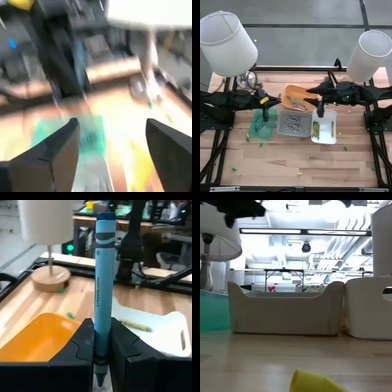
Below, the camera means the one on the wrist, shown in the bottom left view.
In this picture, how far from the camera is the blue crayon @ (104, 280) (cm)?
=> Approximately 8.0 centimeters
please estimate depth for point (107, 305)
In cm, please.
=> Approximately 8.5 centimeters
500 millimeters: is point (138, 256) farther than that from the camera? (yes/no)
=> Yes
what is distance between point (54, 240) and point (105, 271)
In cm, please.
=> Approximately 46.1 centimeters
